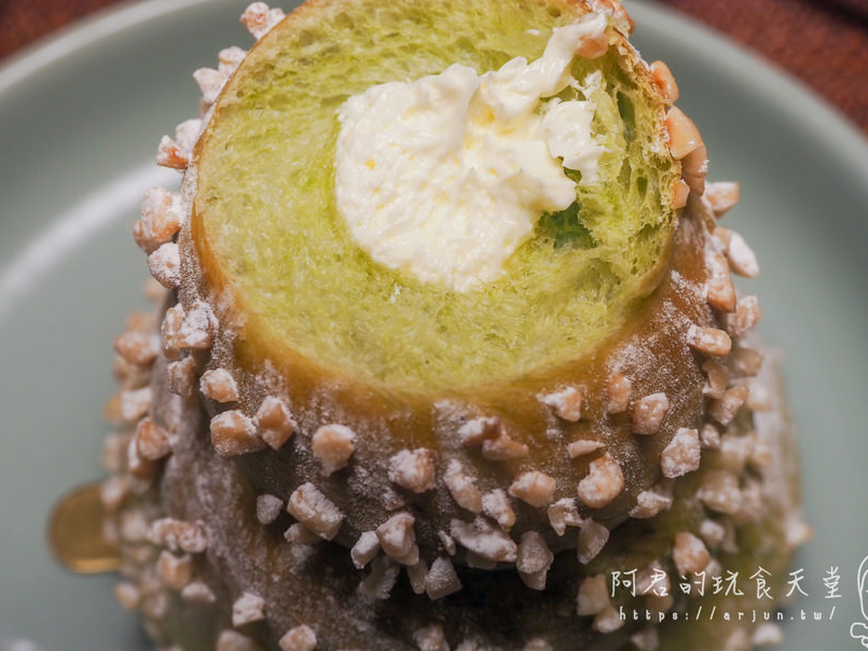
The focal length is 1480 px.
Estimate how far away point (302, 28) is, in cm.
18.7
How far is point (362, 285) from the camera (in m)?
0.18
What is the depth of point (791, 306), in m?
0.25
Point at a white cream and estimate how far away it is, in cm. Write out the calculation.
Location: (463, 161)
Opposite edges: (350, 232), (606, 24)
Apparent span = sqrt((606 - 350)^2 + (232 - 24)^2) = 330 px
Real span ≈ 4.0 cm
Depth = focal length * real span / apparent span = 1480 * 4.0 / 330 = 17.9 cm
